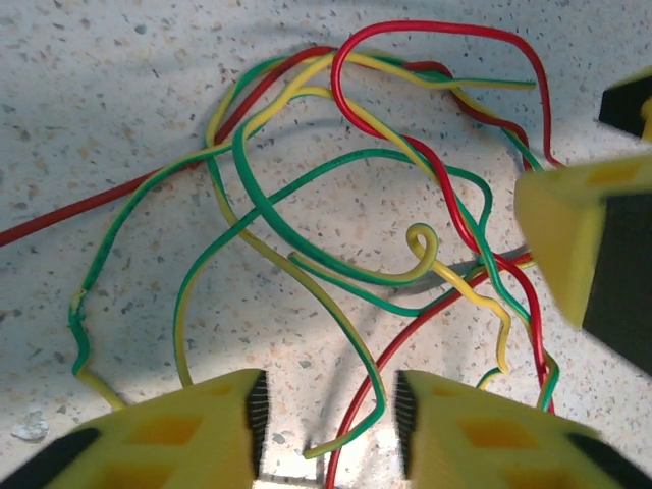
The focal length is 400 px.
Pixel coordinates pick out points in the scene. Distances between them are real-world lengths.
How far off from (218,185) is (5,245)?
6.1 cm

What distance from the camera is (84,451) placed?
0.192ft

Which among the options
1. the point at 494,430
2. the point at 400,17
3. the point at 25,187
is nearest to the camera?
the point at 494,430

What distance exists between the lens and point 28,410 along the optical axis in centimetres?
11.1

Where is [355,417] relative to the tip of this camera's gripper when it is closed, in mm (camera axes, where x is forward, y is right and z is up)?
(51, 9, -29)

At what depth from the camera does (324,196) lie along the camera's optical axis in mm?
146

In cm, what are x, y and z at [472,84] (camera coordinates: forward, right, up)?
(17.2, 6.4, 7.0)

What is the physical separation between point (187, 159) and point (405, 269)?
0.090 meters

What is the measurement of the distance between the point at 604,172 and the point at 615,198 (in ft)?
0.056

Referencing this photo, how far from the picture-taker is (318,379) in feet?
0.465

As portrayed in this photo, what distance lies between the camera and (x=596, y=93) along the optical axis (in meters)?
0.205

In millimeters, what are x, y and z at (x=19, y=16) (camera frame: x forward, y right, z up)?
(115, -89, 66)

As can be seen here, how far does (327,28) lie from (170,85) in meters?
0.064

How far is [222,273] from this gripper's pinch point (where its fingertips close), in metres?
0.058

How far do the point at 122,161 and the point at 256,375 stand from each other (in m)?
0.081

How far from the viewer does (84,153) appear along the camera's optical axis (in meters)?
0.119

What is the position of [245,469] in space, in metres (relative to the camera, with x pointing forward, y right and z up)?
(0.080, -0.016, -0.046)

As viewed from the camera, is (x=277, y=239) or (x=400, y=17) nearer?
(x=277, y=239)

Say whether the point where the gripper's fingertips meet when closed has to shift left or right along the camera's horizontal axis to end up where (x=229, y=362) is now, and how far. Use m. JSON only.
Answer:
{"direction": "left", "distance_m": 0.033}

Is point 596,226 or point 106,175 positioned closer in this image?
point 596,226

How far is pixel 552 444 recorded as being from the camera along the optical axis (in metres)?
0.060

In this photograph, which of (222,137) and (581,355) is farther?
(581,355)

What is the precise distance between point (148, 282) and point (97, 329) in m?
0.020

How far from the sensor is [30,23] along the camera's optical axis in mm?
116

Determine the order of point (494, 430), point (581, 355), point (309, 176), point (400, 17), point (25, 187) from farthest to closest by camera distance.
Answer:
point (581, 355) → point (400, 17) → point (309, 176) → point (25, 187) → point (494, 430)

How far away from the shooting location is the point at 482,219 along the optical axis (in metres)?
0.170

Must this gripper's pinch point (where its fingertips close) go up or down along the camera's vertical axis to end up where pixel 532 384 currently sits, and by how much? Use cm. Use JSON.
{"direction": "down", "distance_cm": 2.9}
